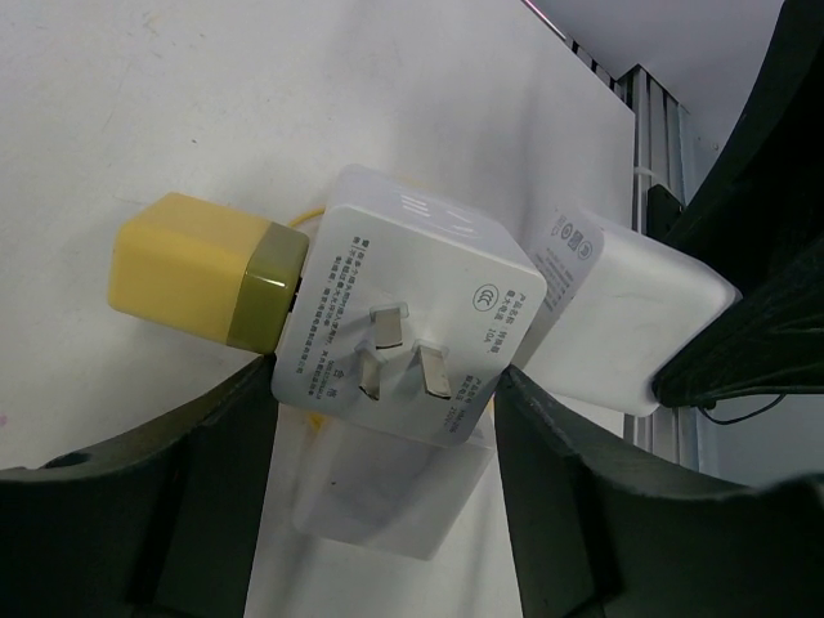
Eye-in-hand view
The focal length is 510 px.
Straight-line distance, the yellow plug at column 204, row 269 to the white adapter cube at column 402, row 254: 46 millimetres.
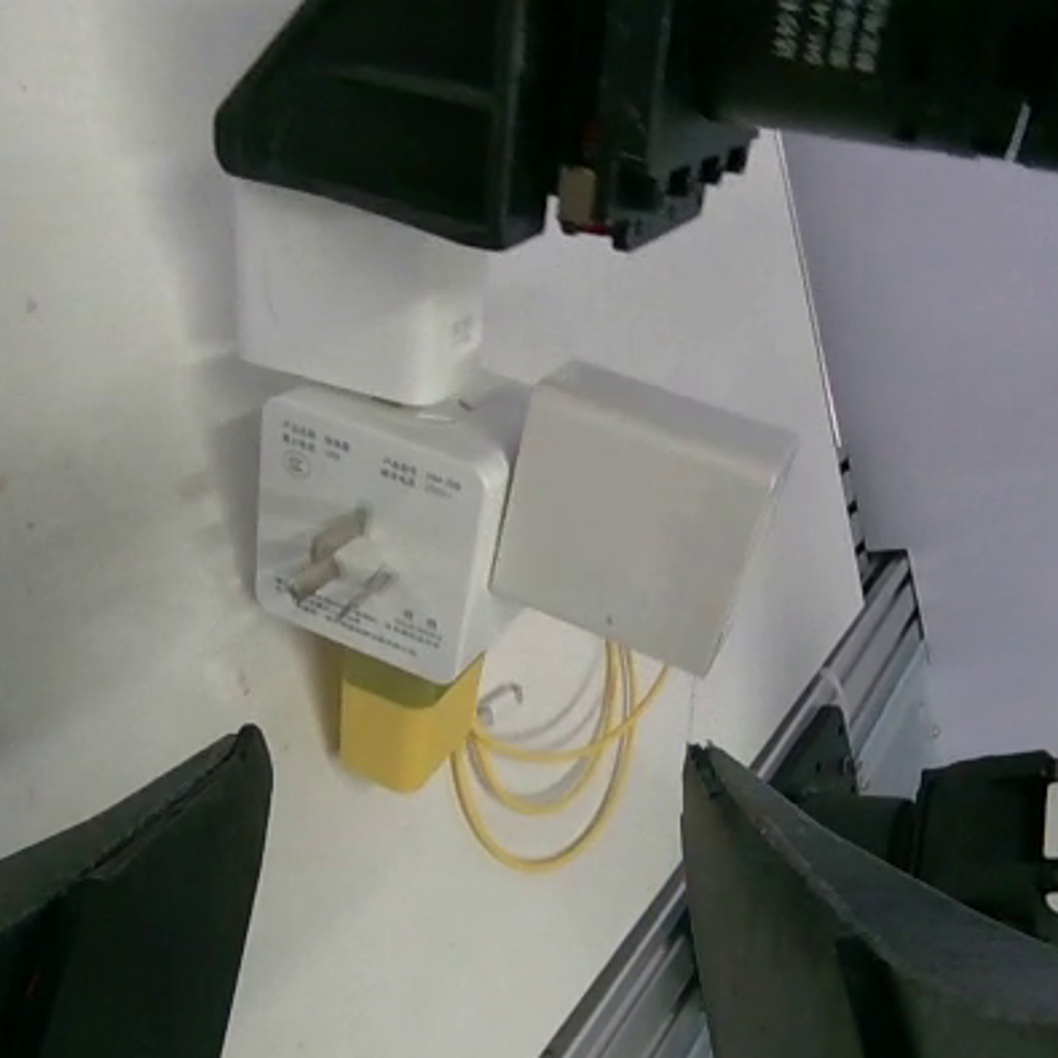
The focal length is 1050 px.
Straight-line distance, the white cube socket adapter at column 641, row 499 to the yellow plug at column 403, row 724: 92 millimetres.
